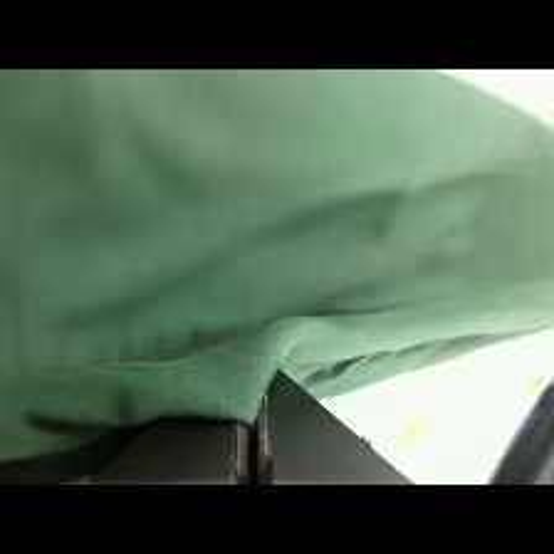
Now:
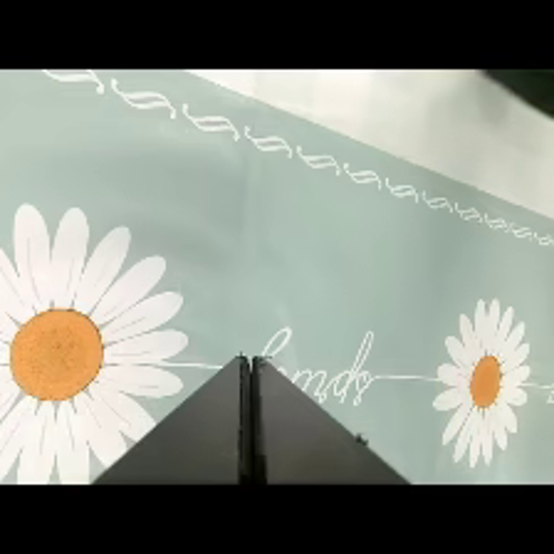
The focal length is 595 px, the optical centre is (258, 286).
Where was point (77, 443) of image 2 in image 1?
out of view
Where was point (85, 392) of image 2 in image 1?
out of view
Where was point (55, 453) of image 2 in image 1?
out of view
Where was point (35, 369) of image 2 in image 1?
out of view
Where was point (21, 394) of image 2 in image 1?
out of view
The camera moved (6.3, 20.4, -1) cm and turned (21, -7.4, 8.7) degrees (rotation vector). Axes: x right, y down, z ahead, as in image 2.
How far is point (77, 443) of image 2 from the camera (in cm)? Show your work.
Match in image 1: out of view, so can't triangulate
Depth ≈ 25.1 cm
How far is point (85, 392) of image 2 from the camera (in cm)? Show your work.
Match in image 1: out of view, so can't triangulate
Depth ≈ 25.1 cm
